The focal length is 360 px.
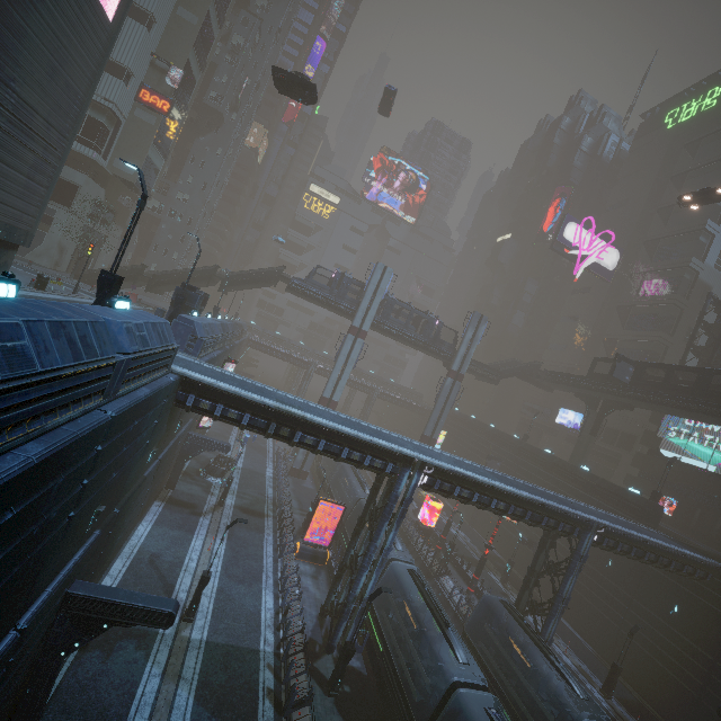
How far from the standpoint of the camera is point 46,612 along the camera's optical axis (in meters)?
10.7

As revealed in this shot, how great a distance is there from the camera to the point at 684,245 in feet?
183

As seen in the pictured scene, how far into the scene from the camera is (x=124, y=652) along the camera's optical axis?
618 inches

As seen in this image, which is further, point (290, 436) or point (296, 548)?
point (296, 548)

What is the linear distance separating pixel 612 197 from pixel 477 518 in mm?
68431

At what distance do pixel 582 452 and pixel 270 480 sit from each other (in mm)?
38048

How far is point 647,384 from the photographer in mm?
37438

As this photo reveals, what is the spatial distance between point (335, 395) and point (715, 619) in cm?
3607

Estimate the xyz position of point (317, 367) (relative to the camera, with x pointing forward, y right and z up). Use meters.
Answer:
(69.81, -8.40, -1.42)

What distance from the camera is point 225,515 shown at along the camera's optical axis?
2909 cm

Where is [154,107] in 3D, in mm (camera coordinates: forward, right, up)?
(39688, -22634, 27843)

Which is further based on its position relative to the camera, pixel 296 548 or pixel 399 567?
pixel 296 548

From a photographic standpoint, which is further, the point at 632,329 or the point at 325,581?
the point at 632,329

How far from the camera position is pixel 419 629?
18.4 m

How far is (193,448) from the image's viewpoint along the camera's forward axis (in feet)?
96.4

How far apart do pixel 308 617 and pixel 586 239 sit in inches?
2731

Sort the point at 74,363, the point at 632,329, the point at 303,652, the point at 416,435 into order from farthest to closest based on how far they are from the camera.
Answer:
the point at 416,435
the point at 632,329
the point at 303,652
the point at 74,363

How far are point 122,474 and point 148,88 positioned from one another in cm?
4536

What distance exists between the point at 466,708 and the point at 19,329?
2011 cm

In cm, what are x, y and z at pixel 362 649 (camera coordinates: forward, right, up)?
(2095, 10, -1680)

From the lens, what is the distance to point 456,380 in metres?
46.1

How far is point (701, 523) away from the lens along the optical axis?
3712 centimetres

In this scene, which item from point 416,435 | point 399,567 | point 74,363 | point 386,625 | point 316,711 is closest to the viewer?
point 74,363
